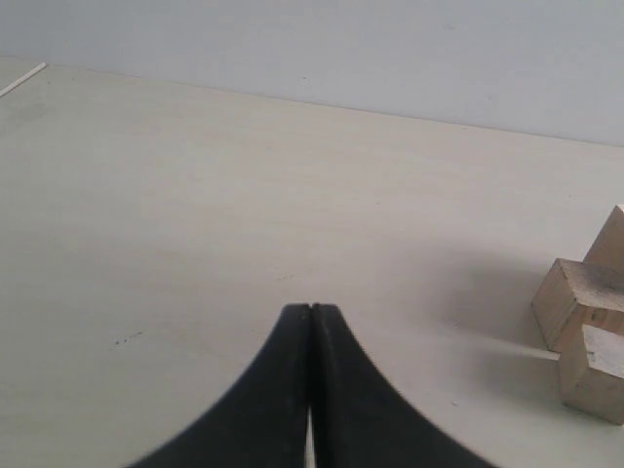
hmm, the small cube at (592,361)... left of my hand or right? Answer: right
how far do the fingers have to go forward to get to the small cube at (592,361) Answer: around 14.7 centimetres
